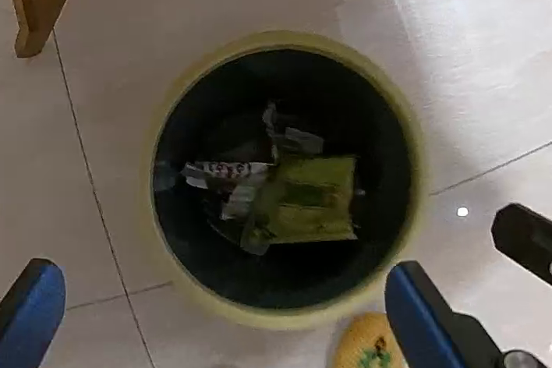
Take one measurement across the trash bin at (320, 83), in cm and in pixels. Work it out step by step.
True span ≈ 22.9 cm
Edges: (235, 319), (333, 41)
Span in pixels = √((333 − 235)² + (319 − 41)²) = 295 px
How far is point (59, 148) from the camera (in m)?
0.632
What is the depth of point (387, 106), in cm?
38.1
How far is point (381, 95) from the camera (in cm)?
38.1
